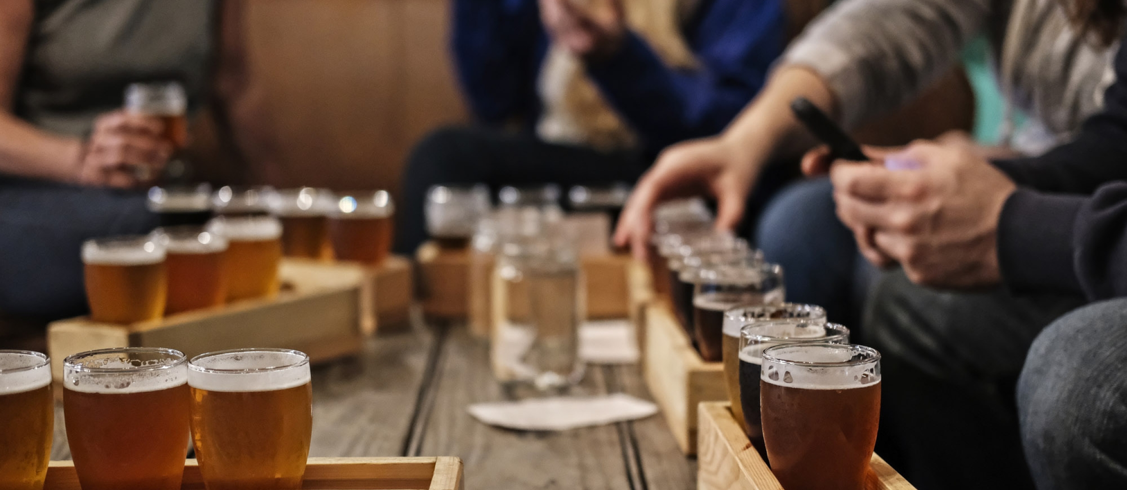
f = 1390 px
[request] Quick one: the wooden flight tray at column 262, row 322 nearer the lens than the shirt cuff at column 1038, row 241? Reply YES or NO.
[reply] NO
[request] I'd like to know the distance between the wooden flight tray at column 262, row 322 and the white napkin on table at column 562, row 411. Measure in metres. Number only.
[reply] 0.30
[request] Along the viewing direction, how far away is the white napkin on table at column 562, row 411 in metres? Number only.
[reply] 1.17
[request] Measure how far the shirt cuff at column 1038, row 241 and the point at column 536, row 367 are from each other. Measure in metres. Number only.
[reply] 0.47
